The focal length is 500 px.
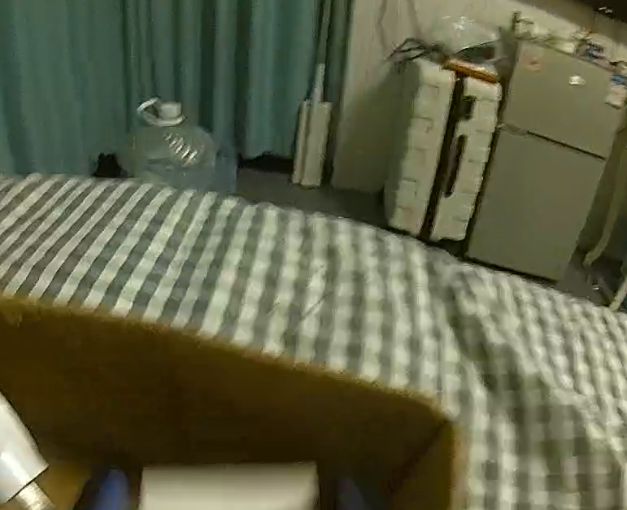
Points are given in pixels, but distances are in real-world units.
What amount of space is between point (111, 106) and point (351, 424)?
207.3 centimetres

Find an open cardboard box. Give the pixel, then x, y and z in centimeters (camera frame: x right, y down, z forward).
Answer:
(154, 363), at (-4.9, 3.3, 14.7)

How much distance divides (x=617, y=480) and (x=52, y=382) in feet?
0.895

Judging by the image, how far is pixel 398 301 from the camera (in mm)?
315

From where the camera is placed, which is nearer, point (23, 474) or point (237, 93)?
point (23, 474)

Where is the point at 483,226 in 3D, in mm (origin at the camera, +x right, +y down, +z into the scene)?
(581, -112, 1653)

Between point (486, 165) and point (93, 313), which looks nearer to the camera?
point (93, 313)

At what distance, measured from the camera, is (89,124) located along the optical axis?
69.91 inches

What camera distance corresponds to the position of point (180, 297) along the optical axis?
0.287 m

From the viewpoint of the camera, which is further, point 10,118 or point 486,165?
point 486,165

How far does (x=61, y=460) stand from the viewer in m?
0.200

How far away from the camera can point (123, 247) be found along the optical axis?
0.321m

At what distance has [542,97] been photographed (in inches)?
55.20

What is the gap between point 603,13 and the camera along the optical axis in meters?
1.492

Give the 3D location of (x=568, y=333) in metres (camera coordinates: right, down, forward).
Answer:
(0.195, 0.050, 0.345)

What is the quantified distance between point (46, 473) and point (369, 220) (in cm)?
177.0

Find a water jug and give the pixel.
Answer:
(170, 152)

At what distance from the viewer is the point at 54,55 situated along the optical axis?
145.5cm

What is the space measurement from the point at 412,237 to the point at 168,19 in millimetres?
1304
